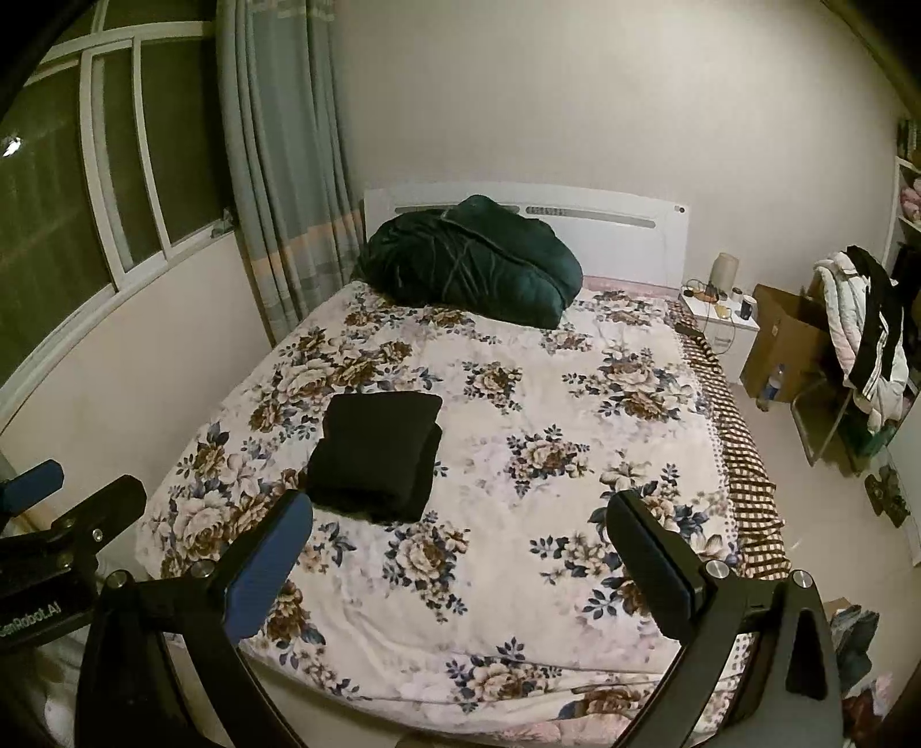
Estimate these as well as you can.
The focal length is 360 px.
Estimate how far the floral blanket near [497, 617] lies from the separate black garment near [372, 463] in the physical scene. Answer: 42.3 centimeters
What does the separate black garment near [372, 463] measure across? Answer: 28.3 centimeters
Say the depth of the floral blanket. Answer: 60.0 centimeters
